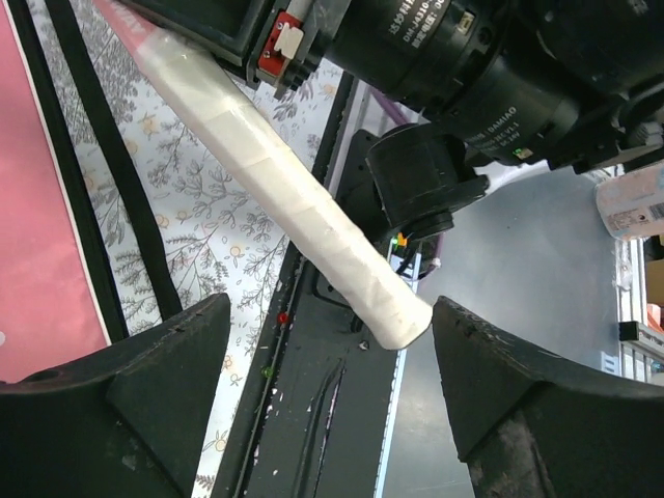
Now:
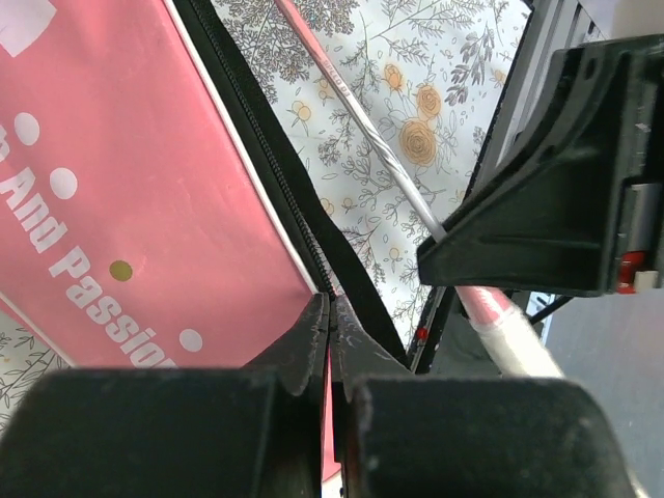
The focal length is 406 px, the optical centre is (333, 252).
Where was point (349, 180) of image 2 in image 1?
[181, 196]
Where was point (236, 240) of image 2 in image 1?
out of view
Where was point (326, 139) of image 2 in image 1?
[154, 166]
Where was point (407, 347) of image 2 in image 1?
[259, 329]
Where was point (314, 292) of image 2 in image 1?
moved
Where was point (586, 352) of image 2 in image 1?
hidden
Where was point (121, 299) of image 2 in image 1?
out of view
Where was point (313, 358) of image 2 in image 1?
on the gripper
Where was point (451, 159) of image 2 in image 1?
hidden
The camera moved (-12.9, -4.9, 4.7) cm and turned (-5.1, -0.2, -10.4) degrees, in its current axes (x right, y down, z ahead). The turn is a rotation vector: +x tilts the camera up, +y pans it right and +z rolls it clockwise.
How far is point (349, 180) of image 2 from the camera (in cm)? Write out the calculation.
Match in image 1: (181, 196)
Lens distortion: small
With the camera's turn undone = (181, 196) rotated by (5.1, 0.2, 10.4) degrees = (196, 132)
Shift in x = 196 - 349 = -153 px
Pixels from centre = 196 - 333 = -137 px
Depth = (focal length · move right - pixels from centre · move ahead) / shift = (406 · (-12.9) - (-137) · 4.7) / (-153) = (-5237.4 - (-643.9)) / (-153) = -4593.5 / (-153) = 30.0 cm
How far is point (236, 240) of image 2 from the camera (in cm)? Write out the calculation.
Match in image 1: out of view, so can't triangulate
Estimated depth ≈ 15.5 cm
